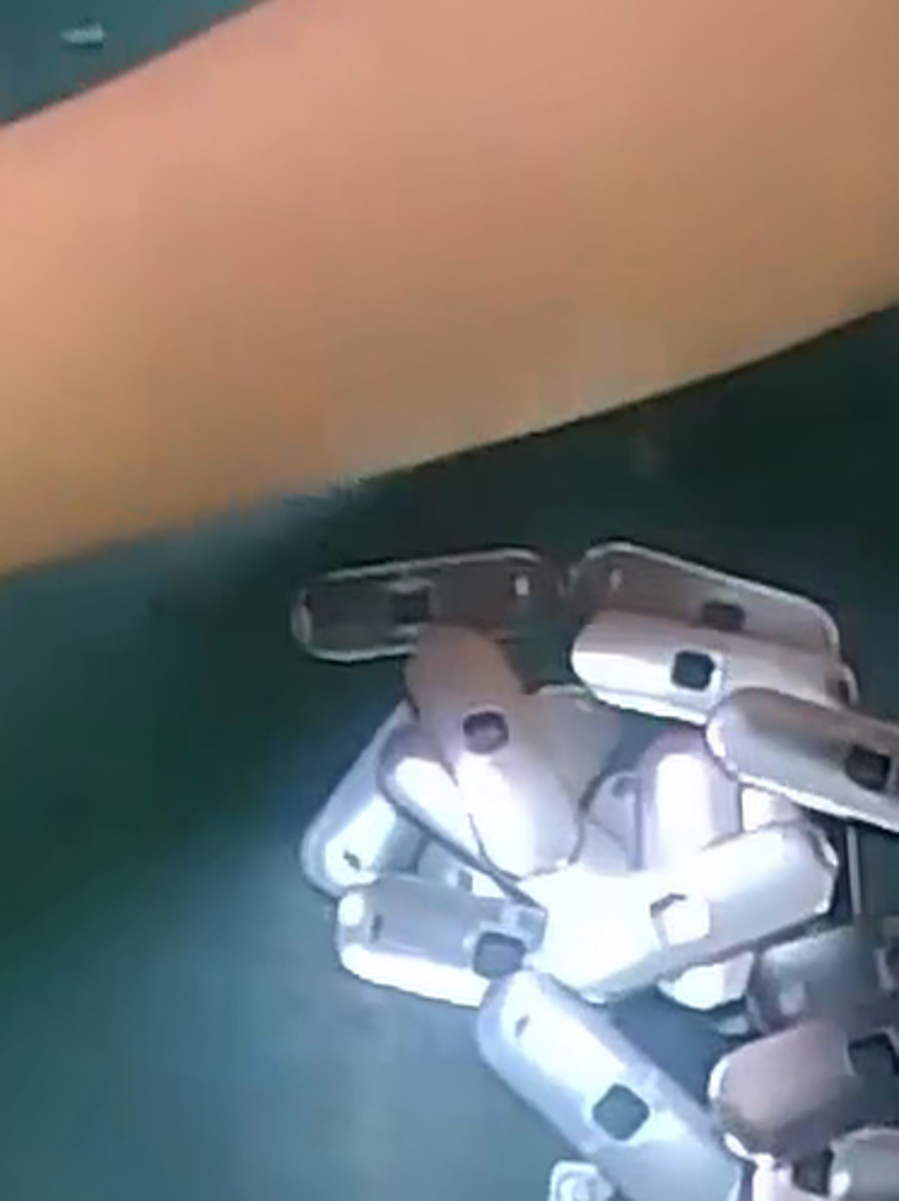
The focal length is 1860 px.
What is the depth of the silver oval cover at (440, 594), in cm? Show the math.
Endpoints: (290, 623), (558, 584)
Physical size ≈ 5.0 cm
Size in the image = √((558 - 290)² + (623 - 584)²) = 271 px
Depth = focal length × physical size / size in the image = 1860 × 5.0 / 271 = 34.3 cm
